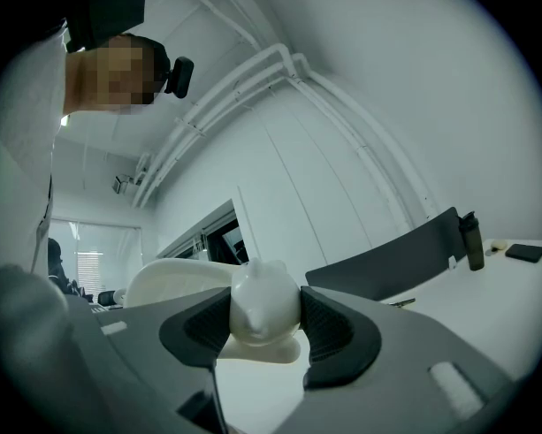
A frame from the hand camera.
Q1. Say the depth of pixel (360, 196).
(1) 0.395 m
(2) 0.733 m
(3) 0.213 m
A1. 2

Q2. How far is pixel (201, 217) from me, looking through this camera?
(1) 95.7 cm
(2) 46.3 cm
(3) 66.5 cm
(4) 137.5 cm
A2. 4

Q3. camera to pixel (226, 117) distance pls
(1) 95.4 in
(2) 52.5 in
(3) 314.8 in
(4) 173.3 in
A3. 2

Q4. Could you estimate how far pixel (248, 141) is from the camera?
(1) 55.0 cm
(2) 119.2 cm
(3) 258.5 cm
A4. 2

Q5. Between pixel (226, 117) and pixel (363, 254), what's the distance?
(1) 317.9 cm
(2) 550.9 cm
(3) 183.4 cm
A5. 3

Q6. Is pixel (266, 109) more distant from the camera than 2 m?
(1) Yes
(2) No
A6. 2

